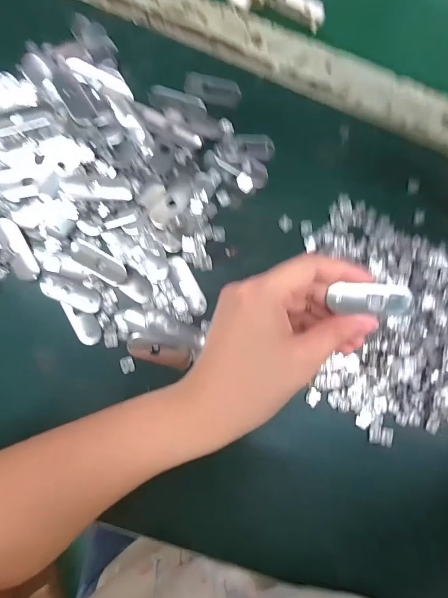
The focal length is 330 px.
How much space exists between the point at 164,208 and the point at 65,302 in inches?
4.33

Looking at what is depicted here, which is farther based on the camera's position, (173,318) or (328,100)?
(328,100)

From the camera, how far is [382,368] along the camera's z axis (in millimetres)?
277

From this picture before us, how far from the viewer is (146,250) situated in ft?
0.894

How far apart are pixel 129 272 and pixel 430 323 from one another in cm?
25.4

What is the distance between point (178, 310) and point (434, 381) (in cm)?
22.1

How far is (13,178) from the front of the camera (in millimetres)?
255

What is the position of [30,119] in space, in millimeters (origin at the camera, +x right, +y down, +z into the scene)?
(-148, -137, 255)

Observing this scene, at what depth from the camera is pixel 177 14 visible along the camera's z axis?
29.6 centimetres

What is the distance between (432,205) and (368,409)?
7.47 inches

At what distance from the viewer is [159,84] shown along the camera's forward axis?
0.289 metres

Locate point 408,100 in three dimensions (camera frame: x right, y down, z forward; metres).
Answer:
(0.170, -0.182, 0.307)

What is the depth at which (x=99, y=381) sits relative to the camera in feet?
0.861

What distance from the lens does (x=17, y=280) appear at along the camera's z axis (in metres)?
0.265

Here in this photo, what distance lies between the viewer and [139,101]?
283 millimetres

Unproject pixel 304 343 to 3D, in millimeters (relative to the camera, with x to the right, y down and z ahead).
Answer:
(44, 24, 182)

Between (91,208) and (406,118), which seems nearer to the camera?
(91,208)

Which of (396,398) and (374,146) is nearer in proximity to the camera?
(396,398)

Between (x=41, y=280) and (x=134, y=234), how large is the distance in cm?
8.2

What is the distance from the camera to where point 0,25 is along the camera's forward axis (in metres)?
0.279
